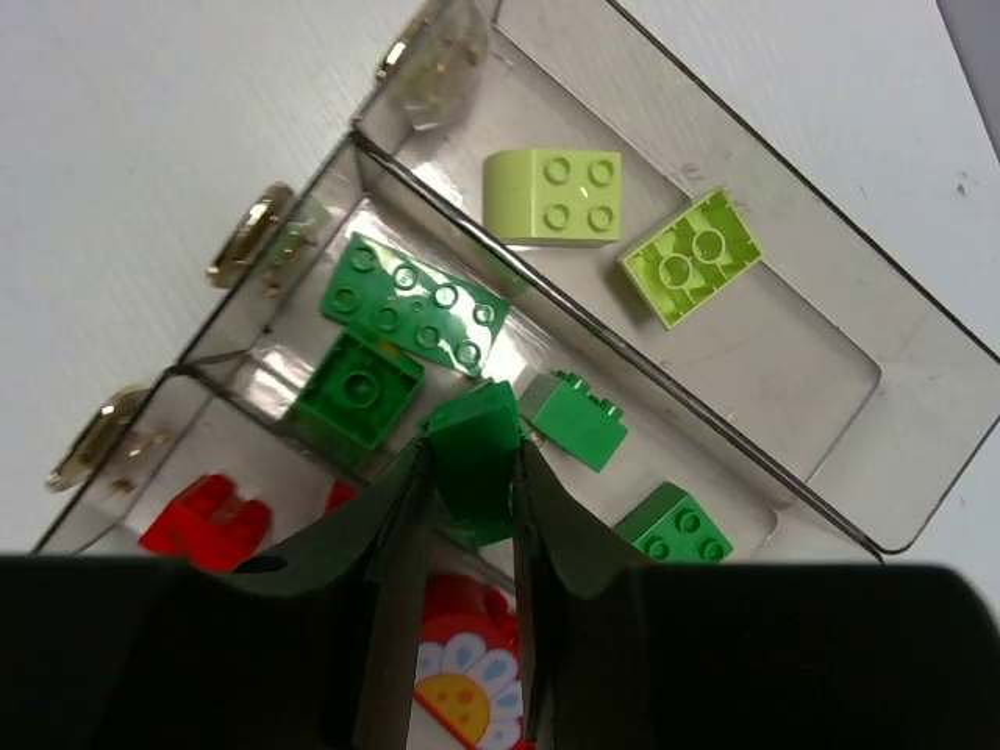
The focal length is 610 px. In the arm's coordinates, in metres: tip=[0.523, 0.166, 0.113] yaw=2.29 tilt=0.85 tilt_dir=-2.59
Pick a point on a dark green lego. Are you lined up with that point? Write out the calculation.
Dark green lego: at (474, 453)
Where the gripper would land, going straight down: (474, 452)
Error right in the picture ~ -0.002 m
Error up in the picture ~ 0.003 m
Picture right, in the arm's axes = (cos(yaw), sin(yaw)) = (cos(2.29), sin(2.29)) = (-0.659, 0.752)
Picture up, in the arm's axes = (-sin(yaw), cos(yaw)) = (-0.752, -0.659)
Move = error right * picture right + error up * picture up = -0.002 * (-0.659, 0.752) + 0.003 * (-0.752, -0.659) = (-0.001, -0.003) m
Target = tip + move = (0.523, 0.166) + (-0.001, -0.003) = (0.522, 0.163) m
Distance to move = sqrt((-0.001)**2 + (-0.003)**2) = 0.003 m
Lined up (within 0.02 m)? 0.003 < 0.02, so yes
